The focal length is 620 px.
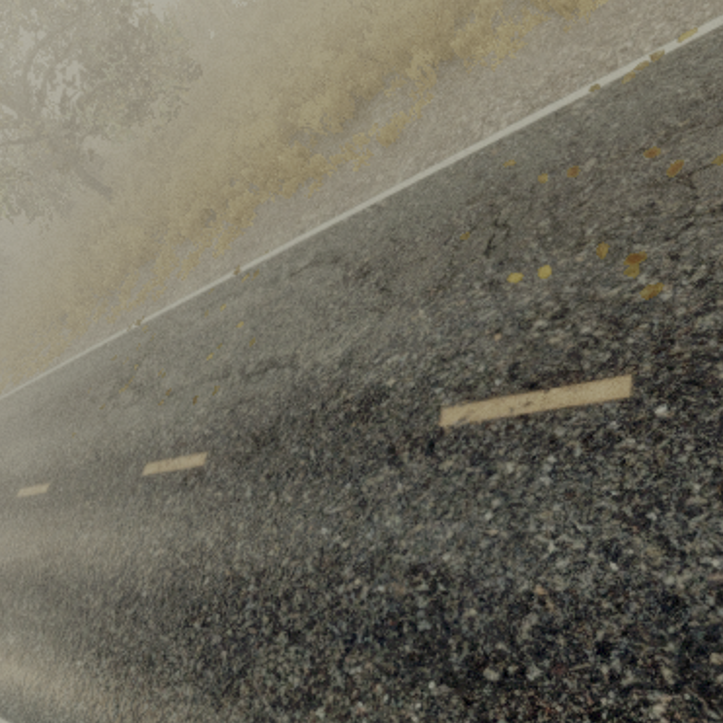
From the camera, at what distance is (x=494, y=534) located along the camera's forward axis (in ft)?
14.1

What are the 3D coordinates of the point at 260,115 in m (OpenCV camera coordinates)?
(-2.28, -5.19, 14.14)

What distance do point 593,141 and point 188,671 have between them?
6.20 meters

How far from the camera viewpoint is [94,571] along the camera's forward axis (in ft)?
25.7

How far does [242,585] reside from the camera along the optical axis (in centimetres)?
571

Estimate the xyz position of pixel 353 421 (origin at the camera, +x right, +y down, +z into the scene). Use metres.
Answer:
(-0.10, 0.61, 5.96)

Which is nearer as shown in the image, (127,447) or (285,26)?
(127,447)

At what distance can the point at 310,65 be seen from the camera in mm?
12690

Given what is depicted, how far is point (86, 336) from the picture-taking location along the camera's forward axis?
49.6 ft

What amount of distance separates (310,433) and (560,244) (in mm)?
2862

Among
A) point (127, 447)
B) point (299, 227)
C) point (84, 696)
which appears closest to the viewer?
point (84, 696)

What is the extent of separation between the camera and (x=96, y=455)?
9887 mm

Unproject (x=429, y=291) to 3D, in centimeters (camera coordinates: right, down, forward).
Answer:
(64, -65, 636)

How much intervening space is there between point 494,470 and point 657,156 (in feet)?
9.42

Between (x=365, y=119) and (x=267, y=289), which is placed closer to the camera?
(x=267, y=289)

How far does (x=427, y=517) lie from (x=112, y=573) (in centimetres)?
486

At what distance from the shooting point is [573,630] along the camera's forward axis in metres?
3.59

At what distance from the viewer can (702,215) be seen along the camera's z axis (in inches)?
186

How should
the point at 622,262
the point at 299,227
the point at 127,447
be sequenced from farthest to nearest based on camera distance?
the point at 299,227, the point at 127,447, the point at 622,262

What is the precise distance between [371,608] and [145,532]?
4.03 m

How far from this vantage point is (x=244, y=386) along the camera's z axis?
25.6ft

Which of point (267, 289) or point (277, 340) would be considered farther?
point (267, 289)

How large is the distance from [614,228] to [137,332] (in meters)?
9.38
